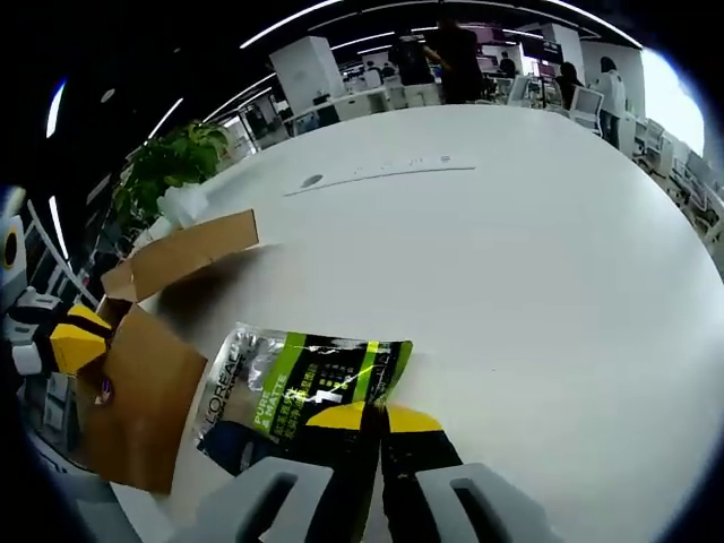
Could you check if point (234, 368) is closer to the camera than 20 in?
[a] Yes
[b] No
a
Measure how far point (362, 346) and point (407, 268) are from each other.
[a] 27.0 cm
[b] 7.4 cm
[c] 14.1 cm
b
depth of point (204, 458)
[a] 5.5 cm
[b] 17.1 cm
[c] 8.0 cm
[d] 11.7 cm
d
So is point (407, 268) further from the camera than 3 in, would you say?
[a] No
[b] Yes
b
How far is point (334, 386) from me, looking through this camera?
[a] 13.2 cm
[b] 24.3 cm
a
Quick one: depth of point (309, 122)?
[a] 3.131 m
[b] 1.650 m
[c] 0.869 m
a
